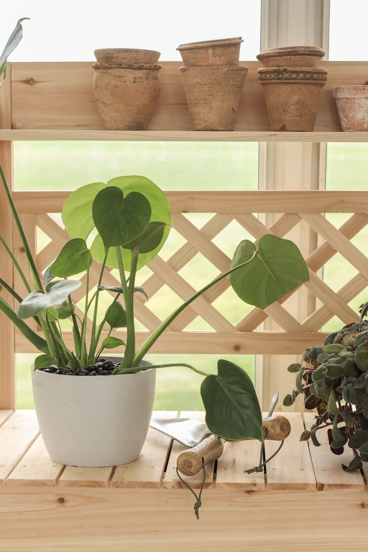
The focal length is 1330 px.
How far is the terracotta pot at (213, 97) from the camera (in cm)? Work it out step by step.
Edge pixels: (179, 69), (248, 69)
Actual size ≈ 12.6 cm
Size in the image = 248 - 179 = 69 px
Depth = focal length * actual size / size in the image = 1330 * 12.6 / 69 = 242.9 cm
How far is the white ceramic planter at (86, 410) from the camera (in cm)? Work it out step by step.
Edge pixels: (34, 403), (153, 403)
Actual size ≈ 20.5 cm
Size in the image = 153 - 34 = 119 px
Depth = focal length * actual size / size in the image = 1330 * 20.5 / 119 = 229.1 cm
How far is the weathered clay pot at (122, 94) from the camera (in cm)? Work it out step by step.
Edge pixels: (126, 48), (126, 130)
Actual size ≈ 15.2 cm
Size in the image = 130 - 48 = 82 px
Depth = focal length * actual size / size in the image = 1330 * 15.2 / 82 = 246.5 cm
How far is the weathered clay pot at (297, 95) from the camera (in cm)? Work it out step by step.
Edge pixels: (257, 71), (327, 72)
Actual size ≈ 13.1 cm
Size in the image = sqrt((327 - 257)^2 + (72 - 71)^2) = 70 px
Depth = focal length * actual size / size in the image = 1330 * 13.1 / 70 = 248.9 cm
